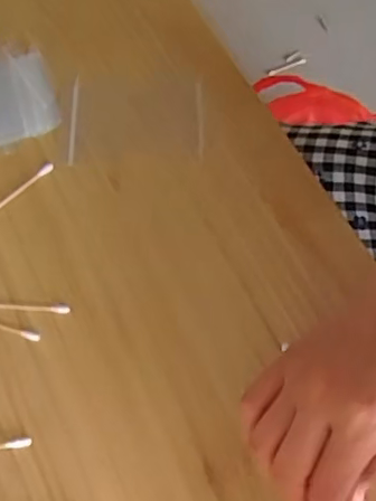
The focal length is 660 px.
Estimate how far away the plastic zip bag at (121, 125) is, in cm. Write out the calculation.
Edge pixels: (64, 124), (205, 119)
Physical span ~ 10.3 cm
Apparent span = sqrt((205 - 64)**2 + (124 - 119)**2) = 141 px
Distance from the camera = focal length * physical span / apparent span = 660 * 10.3 / 141 = 48.2 cm
